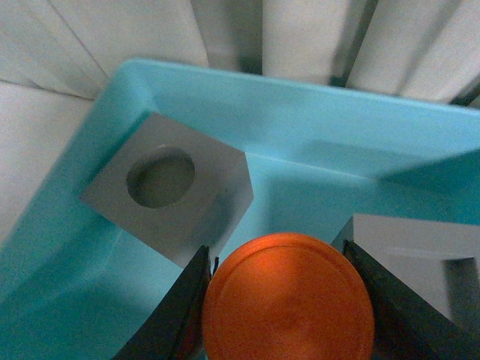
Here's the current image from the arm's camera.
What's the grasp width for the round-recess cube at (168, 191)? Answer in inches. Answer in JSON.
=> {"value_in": 4.4}
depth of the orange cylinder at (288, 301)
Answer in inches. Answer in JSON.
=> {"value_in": 3.1}
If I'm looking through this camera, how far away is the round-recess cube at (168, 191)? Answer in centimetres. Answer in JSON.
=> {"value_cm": 21.0}
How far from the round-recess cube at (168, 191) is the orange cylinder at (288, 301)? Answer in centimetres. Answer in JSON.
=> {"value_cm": 14.8}
